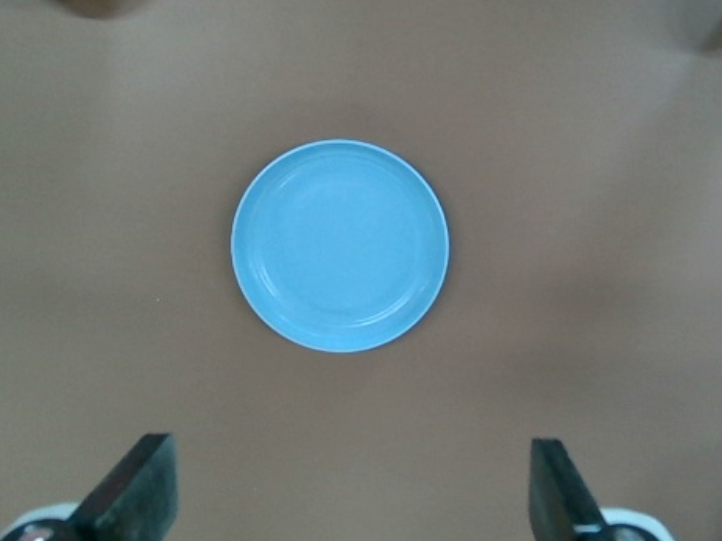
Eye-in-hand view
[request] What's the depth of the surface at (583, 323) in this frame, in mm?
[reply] 584 millimeters.
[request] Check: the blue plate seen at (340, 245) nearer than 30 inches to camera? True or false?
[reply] True.
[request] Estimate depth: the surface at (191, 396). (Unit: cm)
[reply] 62.5 centimeters.
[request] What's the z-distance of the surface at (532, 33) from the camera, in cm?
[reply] 52.3 centimeters.
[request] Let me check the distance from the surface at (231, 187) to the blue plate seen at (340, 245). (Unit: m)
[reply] 0.116 meters.
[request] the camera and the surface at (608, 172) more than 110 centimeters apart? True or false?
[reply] False.
